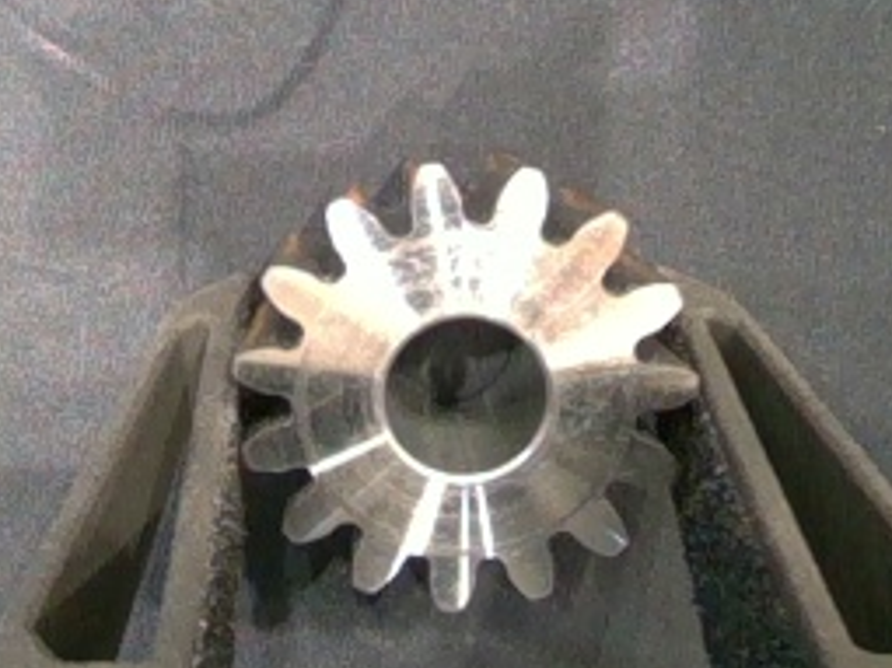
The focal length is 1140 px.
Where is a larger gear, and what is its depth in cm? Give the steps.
Location: (470, 382)
Edges: (364, 588), (545, 186)
Apparent size = √((545 − 364)² + (588 − 186)²) = 441 px
True size ≈ 3.9 cm
Distance from the camera = focal length × true size ÷ apparent size = 1140 × 3.9 ÷ 441 = 10.1 cm
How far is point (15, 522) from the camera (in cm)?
13.2
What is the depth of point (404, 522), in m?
0.100
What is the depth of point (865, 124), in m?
0.119
